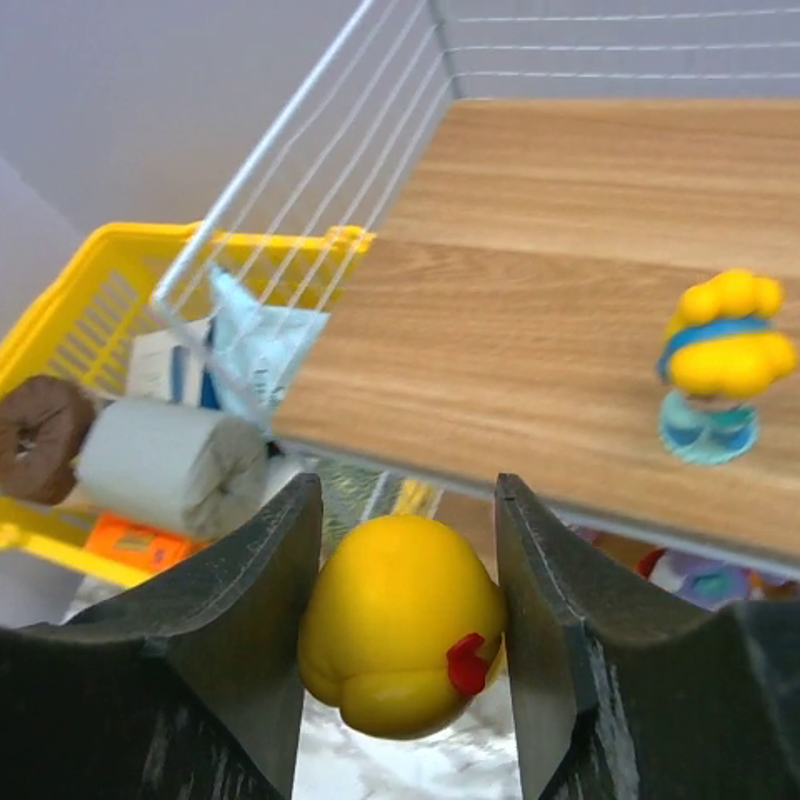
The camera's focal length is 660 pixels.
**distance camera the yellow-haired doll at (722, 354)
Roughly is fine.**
0.15 metres

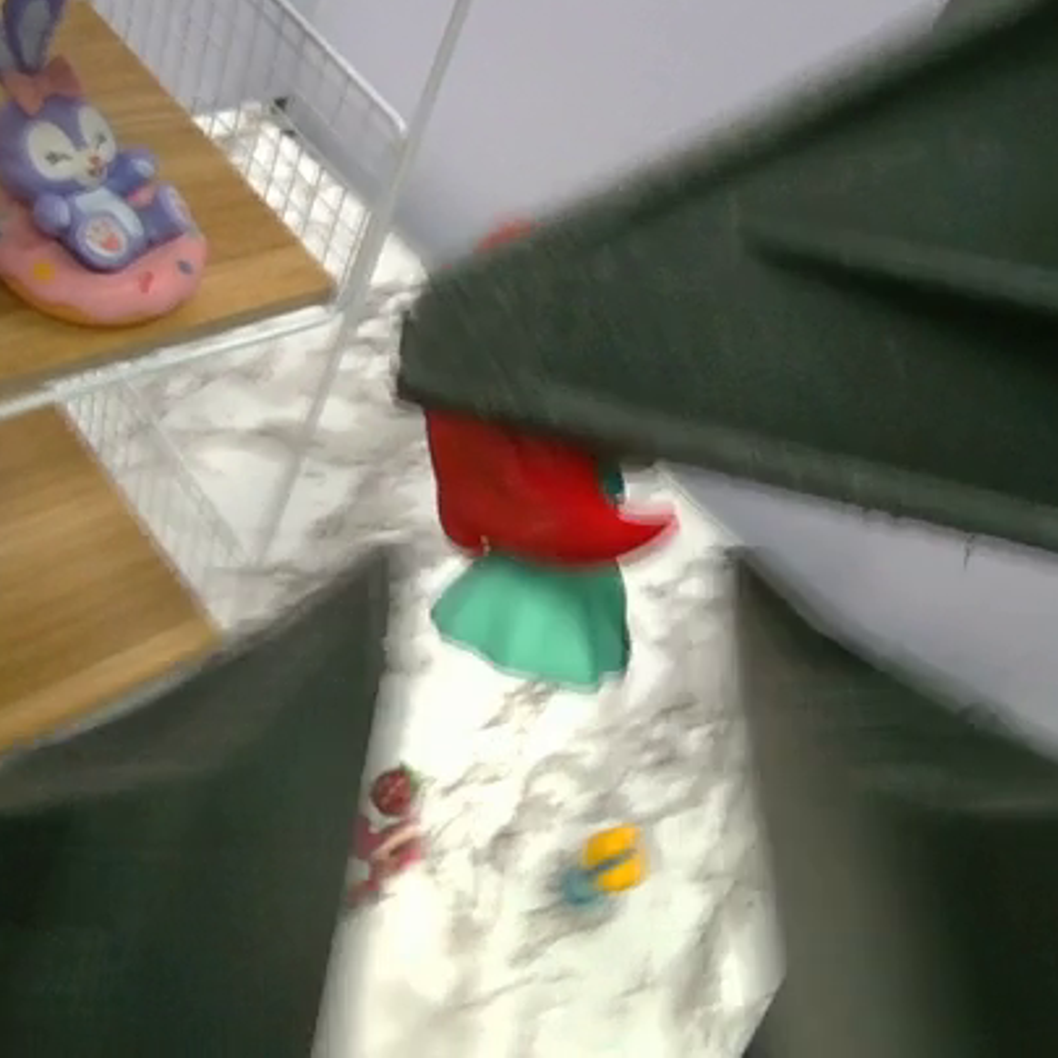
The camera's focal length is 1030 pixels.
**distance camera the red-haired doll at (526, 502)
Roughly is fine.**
0.10 metres

